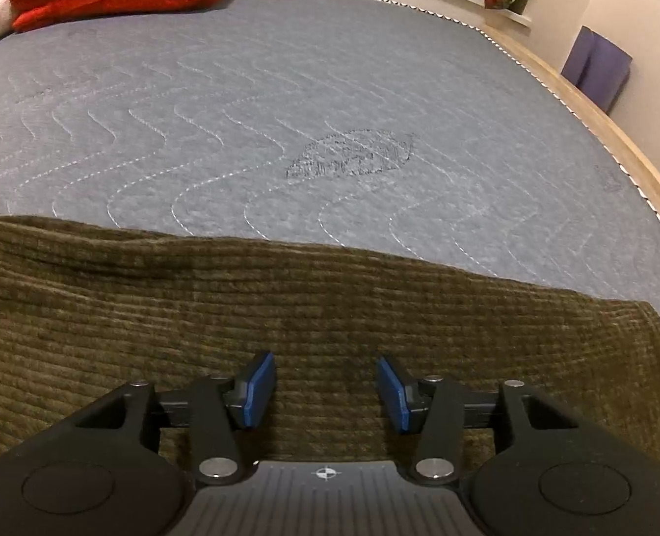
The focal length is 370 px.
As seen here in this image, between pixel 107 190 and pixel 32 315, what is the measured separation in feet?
0.50

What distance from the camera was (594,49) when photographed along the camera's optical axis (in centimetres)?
76.0

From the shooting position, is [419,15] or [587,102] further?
[419,15]

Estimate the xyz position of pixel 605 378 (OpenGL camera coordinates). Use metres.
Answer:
(0.190, -0.075, -0.191)

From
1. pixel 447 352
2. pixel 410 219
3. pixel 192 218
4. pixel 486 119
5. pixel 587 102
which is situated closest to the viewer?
pixel 447 352

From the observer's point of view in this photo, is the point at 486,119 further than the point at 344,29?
No

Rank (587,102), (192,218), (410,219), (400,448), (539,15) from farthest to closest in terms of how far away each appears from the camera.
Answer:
(539,15) > (587,102) > (410,219) > (192,218) > (400,448)

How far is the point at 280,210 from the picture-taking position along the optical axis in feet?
0.88

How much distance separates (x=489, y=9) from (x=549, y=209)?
1.15 meters

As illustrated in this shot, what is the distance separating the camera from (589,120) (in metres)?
0.61

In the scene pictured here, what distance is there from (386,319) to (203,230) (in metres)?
0.14

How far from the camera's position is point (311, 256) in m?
0.17

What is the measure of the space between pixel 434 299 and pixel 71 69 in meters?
0.58

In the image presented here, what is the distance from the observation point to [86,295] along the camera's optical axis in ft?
0.46

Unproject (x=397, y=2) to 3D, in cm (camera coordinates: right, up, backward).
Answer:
(23.8, 94.0, -103.3)

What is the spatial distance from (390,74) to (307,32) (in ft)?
0.71

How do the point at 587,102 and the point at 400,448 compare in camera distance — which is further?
the point at 587,102

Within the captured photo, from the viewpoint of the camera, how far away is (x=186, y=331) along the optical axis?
147 millimetres

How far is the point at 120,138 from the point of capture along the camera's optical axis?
0.29 metres

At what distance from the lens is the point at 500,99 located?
564 millimetres

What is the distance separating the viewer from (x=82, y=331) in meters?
0.13

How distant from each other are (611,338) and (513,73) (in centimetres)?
80.8

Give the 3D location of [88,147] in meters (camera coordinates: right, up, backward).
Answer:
(-0.229, 0.116, -0.280)
